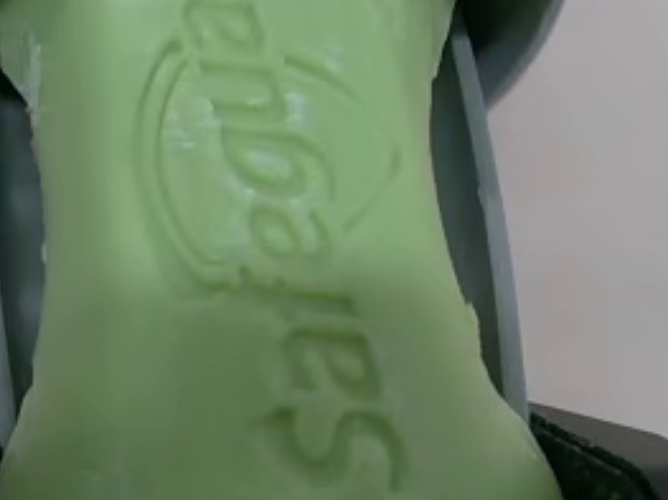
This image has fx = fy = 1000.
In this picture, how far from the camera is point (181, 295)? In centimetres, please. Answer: I'd say 7.8 centimetres.
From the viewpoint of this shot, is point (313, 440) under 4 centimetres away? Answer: no
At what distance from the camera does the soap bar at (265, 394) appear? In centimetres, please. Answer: It's about 7.6 centimetres away.
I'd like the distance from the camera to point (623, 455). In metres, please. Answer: 0.083 metres.
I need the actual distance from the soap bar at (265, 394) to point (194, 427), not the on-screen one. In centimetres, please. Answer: Best guess: 0.6 centimetres.
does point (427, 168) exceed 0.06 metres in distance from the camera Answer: yes
